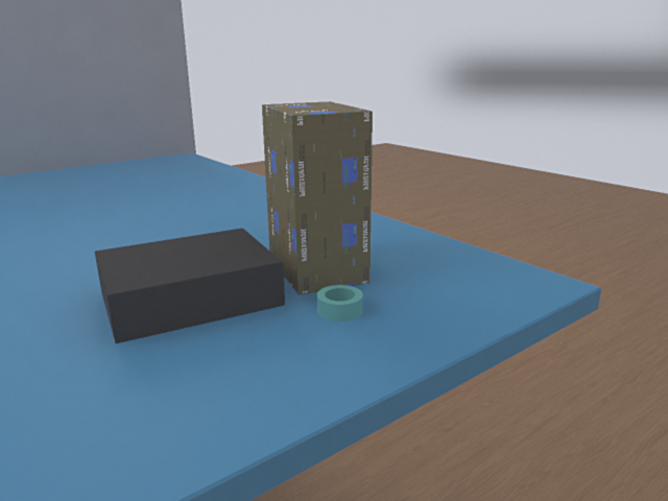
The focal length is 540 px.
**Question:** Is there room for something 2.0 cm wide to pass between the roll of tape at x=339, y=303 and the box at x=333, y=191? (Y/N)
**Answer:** Y

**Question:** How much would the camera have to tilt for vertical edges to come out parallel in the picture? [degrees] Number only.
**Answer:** 20

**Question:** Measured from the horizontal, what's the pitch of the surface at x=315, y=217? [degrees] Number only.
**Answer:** 90

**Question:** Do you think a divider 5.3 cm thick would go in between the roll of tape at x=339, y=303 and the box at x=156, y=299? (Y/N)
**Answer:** N

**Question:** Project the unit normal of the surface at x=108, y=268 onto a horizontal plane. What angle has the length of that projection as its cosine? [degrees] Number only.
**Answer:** 90

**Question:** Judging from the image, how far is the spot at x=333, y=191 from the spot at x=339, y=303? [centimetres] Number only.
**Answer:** 12.2

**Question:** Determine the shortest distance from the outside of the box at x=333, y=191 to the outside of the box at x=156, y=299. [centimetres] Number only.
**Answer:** 2.3

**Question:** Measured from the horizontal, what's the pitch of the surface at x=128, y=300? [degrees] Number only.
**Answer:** 90

